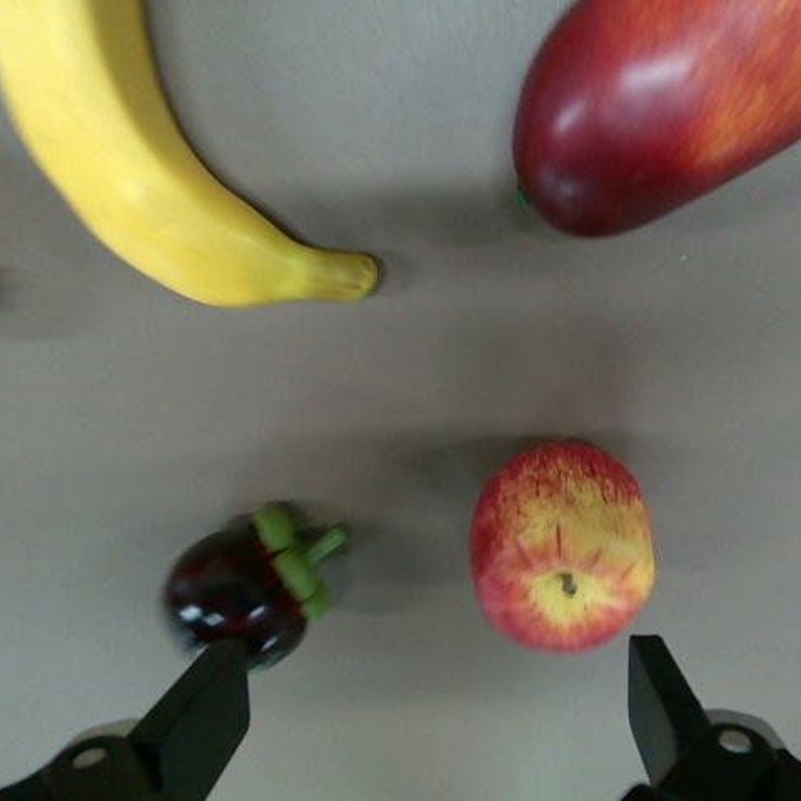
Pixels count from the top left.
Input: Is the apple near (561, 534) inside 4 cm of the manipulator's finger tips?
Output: no
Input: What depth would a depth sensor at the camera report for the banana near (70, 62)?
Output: 17.8 cm, roughly.
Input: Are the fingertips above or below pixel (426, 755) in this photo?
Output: In the photo, the fingertips are above pixel (426, 755).
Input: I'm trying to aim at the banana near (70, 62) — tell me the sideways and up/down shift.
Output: Adjust 10.4 cm left and 15.6 cm up.
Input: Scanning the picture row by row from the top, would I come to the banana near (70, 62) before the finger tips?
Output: Yes.
